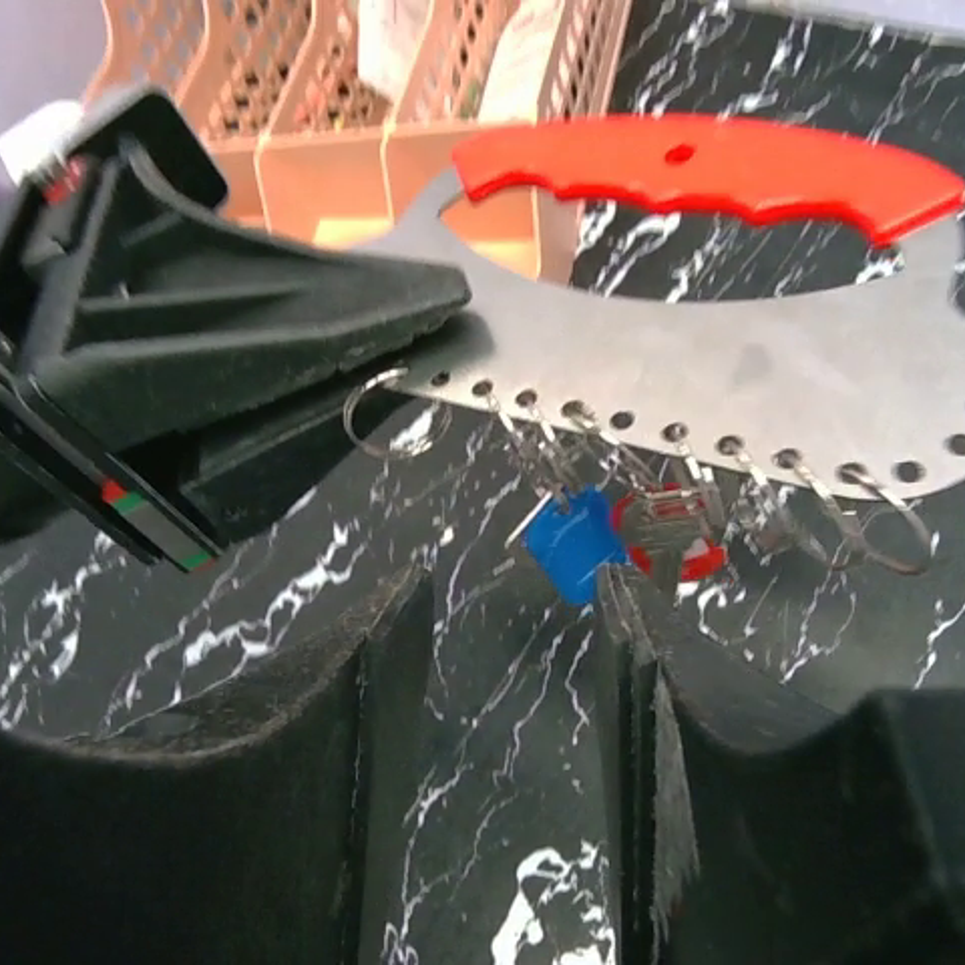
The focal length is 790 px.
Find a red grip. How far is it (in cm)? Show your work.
Pixel: (764, 171)
Opposite edges: (466, 142), (963, 199)
Size in pixels = √((963 - 466)² + (199 - 142)²) = 500 px
Real size ≈ 11.3 cm
Depth = focal length × real size / size in pixels = 790 × 11.3 / 500 = 17.9 cm
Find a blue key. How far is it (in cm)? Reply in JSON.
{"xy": [573, 541], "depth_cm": 17.5}
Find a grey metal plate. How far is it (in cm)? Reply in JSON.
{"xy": [863, 372], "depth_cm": 13.5}
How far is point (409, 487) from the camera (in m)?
0.424
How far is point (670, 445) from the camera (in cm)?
13.8
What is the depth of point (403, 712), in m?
0.117
